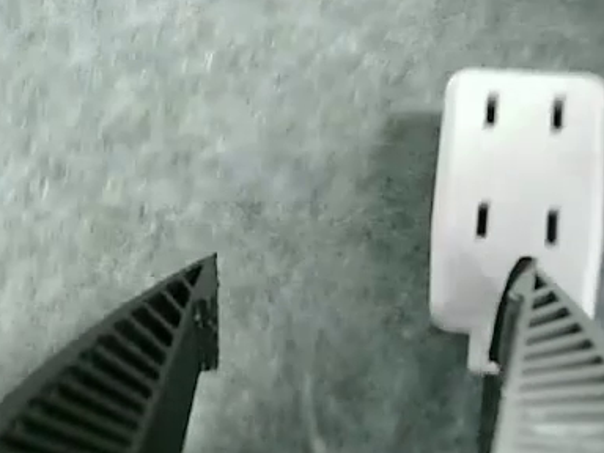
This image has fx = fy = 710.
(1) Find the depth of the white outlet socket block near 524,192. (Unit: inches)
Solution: Depth: 5.4 in.
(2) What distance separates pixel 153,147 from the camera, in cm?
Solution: Looks like 16.4 cm.
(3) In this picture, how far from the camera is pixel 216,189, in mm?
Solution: The depth is 159 mm.
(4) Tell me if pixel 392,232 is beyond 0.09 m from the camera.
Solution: yes
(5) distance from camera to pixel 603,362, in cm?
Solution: 10.0 cm or so.
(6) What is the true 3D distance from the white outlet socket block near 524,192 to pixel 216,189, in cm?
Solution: That's roughly 6.5 cm.
